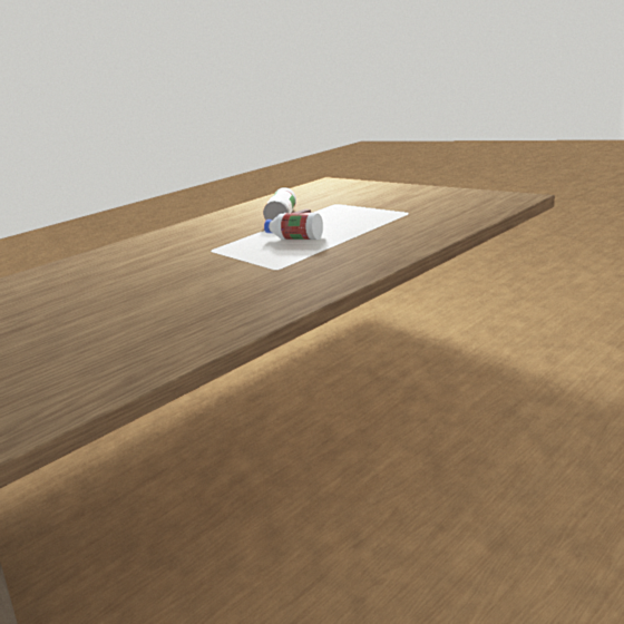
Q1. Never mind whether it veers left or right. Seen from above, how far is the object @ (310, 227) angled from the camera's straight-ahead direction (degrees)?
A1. 60°.

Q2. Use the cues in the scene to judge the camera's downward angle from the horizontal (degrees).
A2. 25°.

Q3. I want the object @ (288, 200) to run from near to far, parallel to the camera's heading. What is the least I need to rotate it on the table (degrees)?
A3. 11°.

